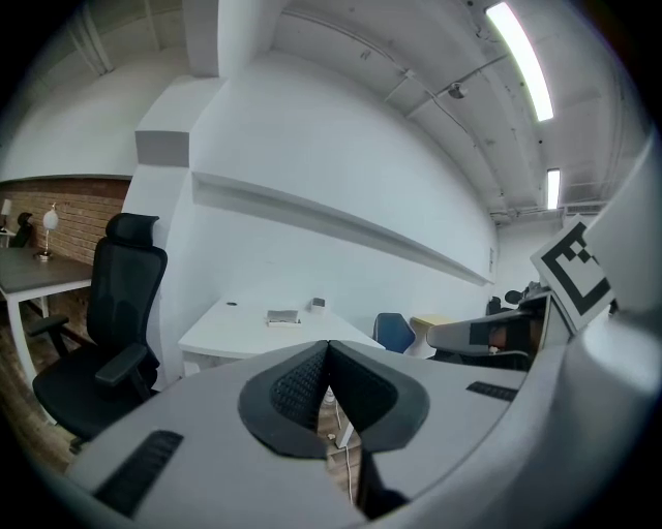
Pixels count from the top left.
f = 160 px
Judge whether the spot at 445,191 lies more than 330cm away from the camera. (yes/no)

no

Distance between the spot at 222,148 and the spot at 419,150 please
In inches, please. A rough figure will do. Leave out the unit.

70

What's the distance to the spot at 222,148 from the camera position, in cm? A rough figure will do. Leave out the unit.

63

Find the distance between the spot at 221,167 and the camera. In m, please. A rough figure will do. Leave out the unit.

0.64

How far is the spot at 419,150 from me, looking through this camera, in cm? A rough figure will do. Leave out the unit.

130

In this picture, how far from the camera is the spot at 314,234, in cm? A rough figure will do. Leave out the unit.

101

